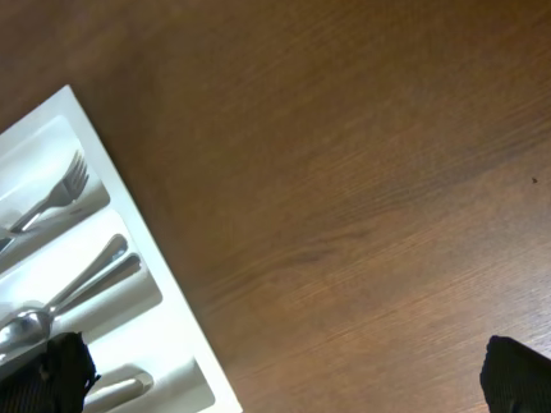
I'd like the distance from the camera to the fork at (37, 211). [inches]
17.6
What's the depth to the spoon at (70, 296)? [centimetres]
44.4
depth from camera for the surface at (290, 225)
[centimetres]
39.6
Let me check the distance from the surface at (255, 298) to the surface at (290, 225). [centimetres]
8.0
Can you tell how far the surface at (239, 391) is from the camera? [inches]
16.4
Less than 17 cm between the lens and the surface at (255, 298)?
No.
